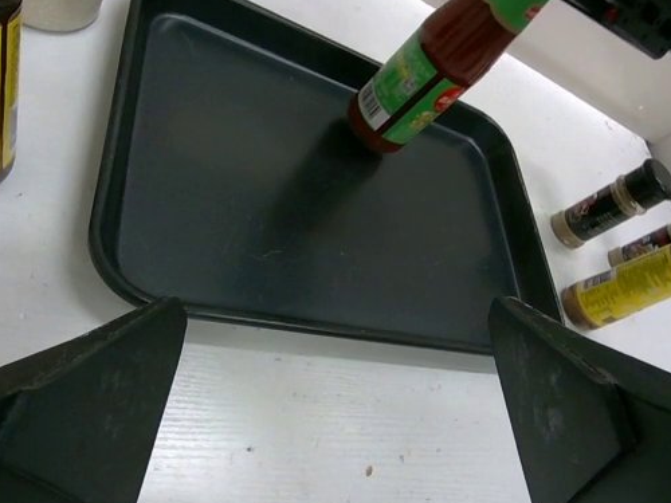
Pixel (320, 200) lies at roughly 0.354 m from the camera.
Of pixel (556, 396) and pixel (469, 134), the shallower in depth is pixel (556, 396).
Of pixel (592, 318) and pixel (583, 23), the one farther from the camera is pixel (583, 23).
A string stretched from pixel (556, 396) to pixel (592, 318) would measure 0.388 m.
